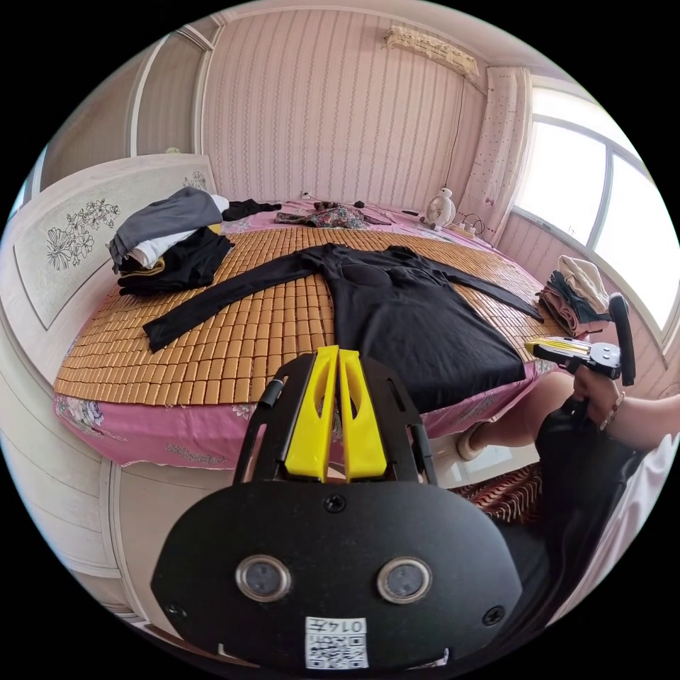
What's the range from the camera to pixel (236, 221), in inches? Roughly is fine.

approx. 42 in

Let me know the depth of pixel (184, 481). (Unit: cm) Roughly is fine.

approx. 57 cm

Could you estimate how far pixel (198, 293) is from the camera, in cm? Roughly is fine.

approx. 47 cm

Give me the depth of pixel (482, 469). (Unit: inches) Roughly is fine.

approx. 28 in

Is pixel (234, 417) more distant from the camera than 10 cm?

yes

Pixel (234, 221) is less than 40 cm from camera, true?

no

